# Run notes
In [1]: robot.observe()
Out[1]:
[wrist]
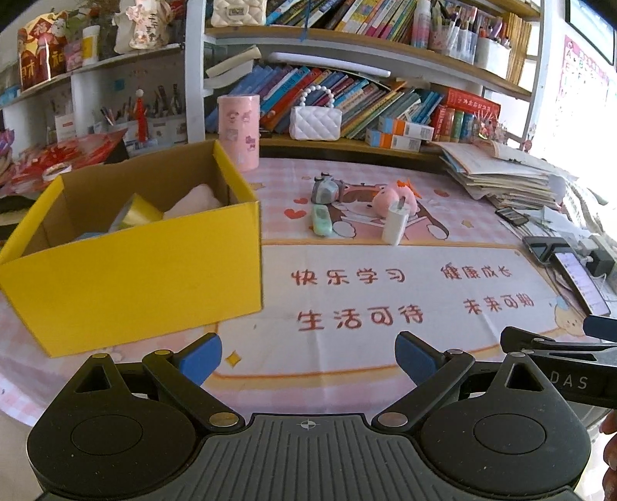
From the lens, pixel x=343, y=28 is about 21.3 inches away.
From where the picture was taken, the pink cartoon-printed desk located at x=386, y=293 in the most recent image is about 12.6 inches away.
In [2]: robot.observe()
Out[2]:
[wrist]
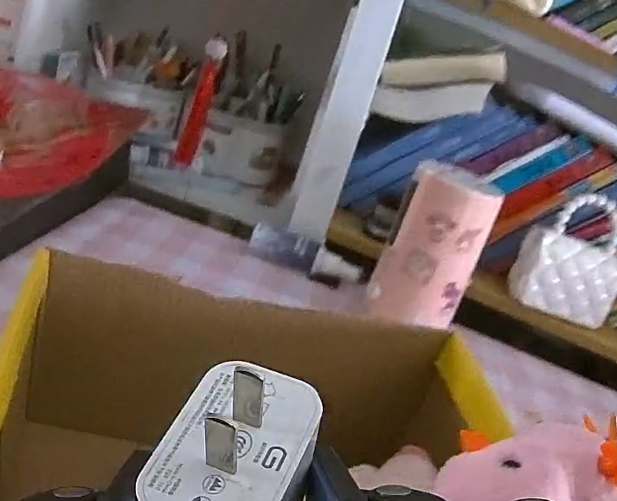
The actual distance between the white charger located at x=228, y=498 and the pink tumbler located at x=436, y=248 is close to 18.3 inches.
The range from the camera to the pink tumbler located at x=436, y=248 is 21.9 inches.
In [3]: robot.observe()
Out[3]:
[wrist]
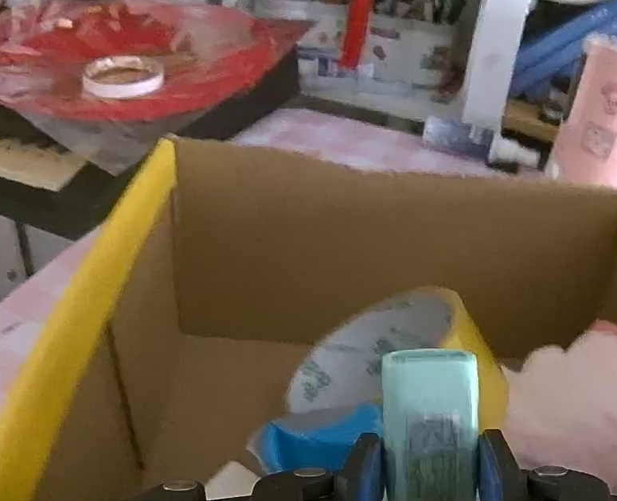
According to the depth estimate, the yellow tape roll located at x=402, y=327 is 9.6 inches from the camera.
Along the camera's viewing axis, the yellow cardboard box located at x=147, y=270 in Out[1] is 7.7 inches out.
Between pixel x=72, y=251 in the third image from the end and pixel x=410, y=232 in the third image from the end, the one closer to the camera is pixel x=72, y=251 in the third image from the end.
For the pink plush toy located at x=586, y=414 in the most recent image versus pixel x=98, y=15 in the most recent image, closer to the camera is the pink plush toy located at x=586, y=414 in the most recent image.
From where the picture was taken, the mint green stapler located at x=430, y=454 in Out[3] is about 4.8 inches away.
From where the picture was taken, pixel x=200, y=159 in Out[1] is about 14.1 inches away.
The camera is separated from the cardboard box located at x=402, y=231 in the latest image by 11.3 inches.
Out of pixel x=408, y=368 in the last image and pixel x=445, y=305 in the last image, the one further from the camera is pixel x=445, y=305 in the last image.
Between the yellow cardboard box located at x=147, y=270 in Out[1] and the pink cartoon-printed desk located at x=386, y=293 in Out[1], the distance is 9.8 inches.
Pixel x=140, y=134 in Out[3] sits 18.7 inches from the camera.
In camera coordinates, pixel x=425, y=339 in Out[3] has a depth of 8.7 inches.
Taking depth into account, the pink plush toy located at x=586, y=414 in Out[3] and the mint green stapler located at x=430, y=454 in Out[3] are 4.7 inches apart.
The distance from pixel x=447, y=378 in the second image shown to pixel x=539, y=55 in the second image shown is 19.9 inches.
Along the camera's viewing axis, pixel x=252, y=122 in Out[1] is 20.6 inches out.
